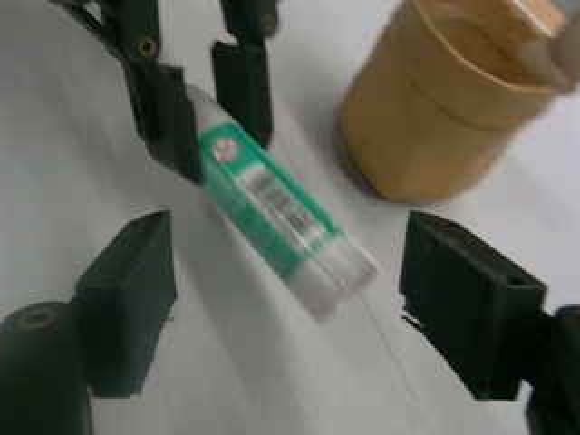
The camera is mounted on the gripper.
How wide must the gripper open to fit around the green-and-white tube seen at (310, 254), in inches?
Probably around 0.9 in.
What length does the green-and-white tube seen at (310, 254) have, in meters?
It's about 0.070 m long.
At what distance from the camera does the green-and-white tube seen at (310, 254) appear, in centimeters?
That's 11.4 cm.
